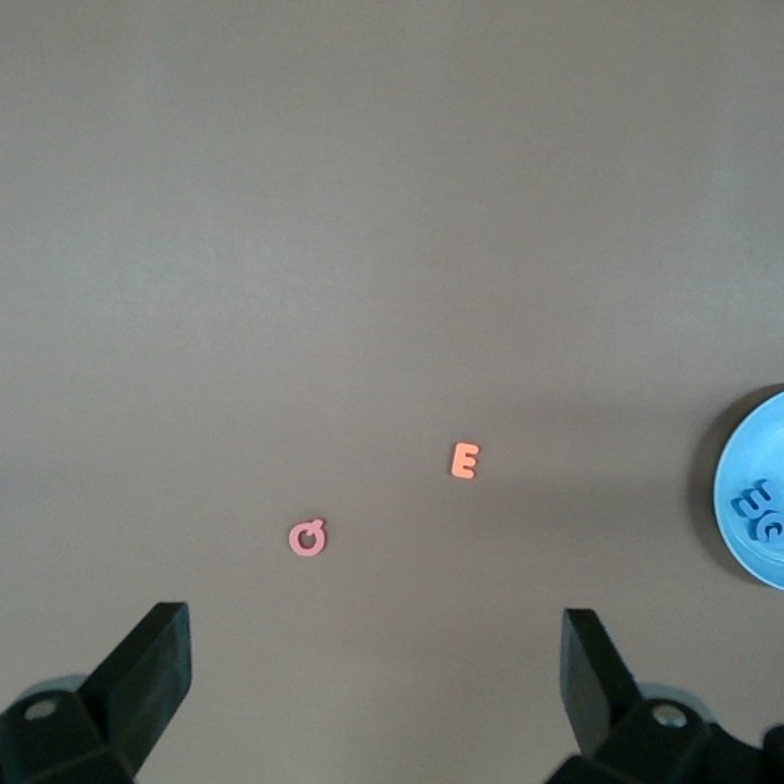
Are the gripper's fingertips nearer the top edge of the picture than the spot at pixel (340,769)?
yes
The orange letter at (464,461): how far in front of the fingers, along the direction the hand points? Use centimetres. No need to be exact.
42 centimetres
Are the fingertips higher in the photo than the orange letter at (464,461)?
no
